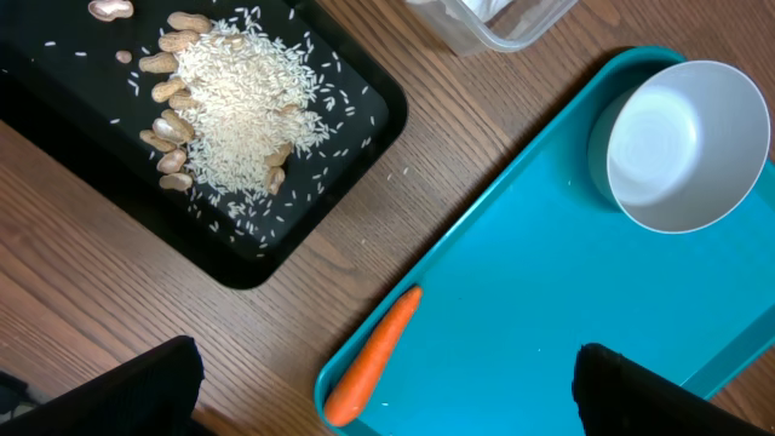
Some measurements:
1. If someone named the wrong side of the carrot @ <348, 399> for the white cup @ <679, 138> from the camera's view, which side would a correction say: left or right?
Right
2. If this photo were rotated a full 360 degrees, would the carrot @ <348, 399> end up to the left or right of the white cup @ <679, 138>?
Left
